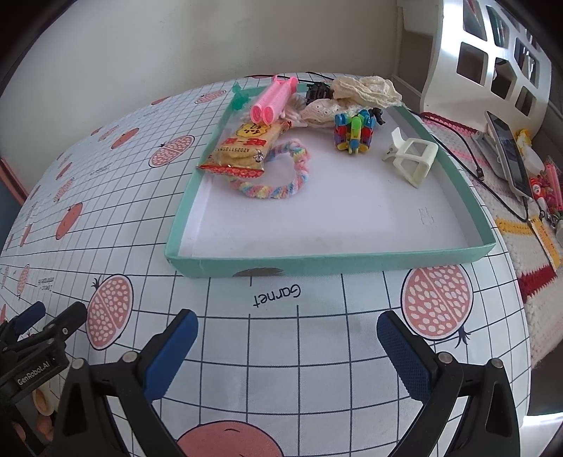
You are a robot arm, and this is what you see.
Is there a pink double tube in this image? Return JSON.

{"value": true}

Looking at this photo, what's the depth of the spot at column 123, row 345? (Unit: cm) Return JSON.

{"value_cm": 11.4}

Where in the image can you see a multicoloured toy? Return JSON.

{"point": [353, 131]}

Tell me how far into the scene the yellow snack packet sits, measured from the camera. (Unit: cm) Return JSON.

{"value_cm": 15.9}

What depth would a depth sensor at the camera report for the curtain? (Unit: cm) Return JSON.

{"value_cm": null}

